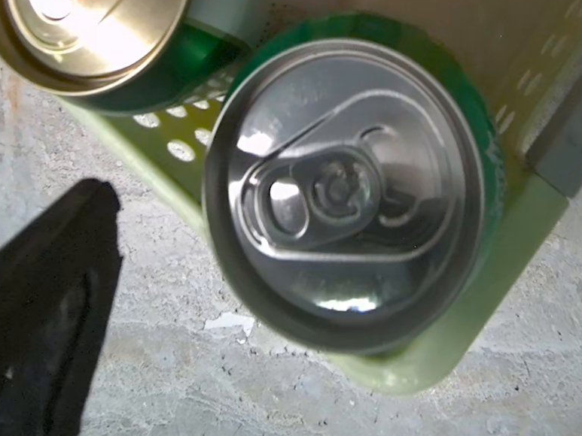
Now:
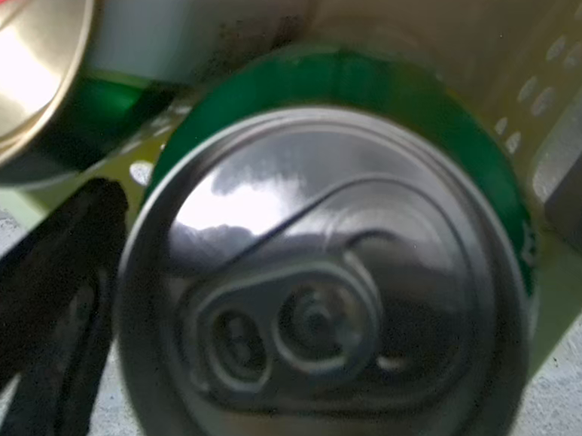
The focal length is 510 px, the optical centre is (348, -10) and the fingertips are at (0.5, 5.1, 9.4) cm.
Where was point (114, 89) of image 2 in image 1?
[199, 40]
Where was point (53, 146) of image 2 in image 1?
[154, 84]
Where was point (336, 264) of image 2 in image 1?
[354, 149]
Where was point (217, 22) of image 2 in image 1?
[270, 1]
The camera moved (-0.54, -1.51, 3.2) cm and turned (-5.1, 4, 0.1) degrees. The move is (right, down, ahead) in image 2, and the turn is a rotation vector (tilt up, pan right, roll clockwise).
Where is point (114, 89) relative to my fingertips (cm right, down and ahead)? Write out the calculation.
In image 1: (199, 40)
Lens distortion: small
With the camera's turn undone = (199, 40) rotated by (5.1, -4, -0.1) degrees = (160, -5)
Parallax in y = -5 - 89 = -94 px
Pixels from centre = -5 - (-10) = 5 px
Depth = (focal length · move down - pixels from centre · move ahead) / parallax = (510 · (-1.51) - 5 · 3.2) / (-94) = (-770.1 - 16) / (-94) = -786.1 / (-94) = 8.4 cm
Right of the camera = (x - centre x) · depth / focal length = (114 - 348) · 8.4 / 510 = -3.9 cm
Down from the camera = (y - centre y) · depth / focal length = (89 - (-10)) · 8.4 / 510 = 1.6 cm
Offset = (right, down, depth) - fingertips = (-3.9, 1.6, 8.4) - (0.5, 5.1, 9.4) = (-4.4, -3.5, -1.0) cm
Between the fingers? no
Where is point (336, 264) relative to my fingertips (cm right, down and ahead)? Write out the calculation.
In image 1: (354, 149)
Lens distortion: small
With the camera's turn undone = (354, 149) rotated by (5.1, -4, -0.1) degrees = (319, 101)
Parallax in y = 101 - 264 = -163 px
Pixels from centre = 101 - (-10) = 111 px
Depth = (focal length · move down - pixels from centre · move ahead) / parallax = (510 · (-1.51) - 111 · 3.2) / (-163) = (-770.1 - 355.2) / (-163) = -1125.3 / (-163) = 6.9 cm
Right of the camera ≈ -0.2 cm
Down from the camera ≈ 3.5 cm
Offset = (right, down, depth) - fingertips = (-0.2, 3.5, 6.9) - (0.5, 5.1, 9.4) = (-0.7, -1.6, -2.5) cm
Between the fingers? no
